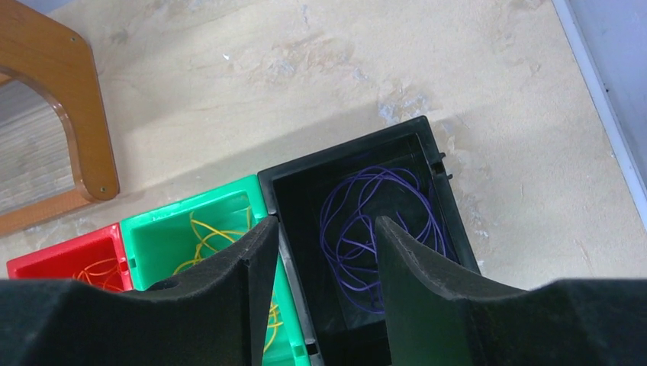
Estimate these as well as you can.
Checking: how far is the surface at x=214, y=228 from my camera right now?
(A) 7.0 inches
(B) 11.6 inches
B
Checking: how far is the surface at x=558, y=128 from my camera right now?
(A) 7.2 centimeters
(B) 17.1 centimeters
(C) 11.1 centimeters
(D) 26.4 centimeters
D
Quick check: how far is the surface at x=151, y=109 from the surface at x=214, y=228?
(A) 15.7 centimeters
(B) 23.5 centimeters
A
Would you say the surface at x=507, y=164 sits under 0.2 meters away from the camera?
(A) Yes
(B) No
B
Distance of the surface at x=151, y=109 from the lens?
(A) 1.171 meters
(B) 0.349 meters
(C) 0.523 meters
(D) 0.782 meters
B
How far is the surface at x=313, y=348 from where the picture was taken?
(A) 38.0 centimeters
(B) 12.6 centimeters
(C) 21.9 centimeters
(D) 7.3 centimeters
C
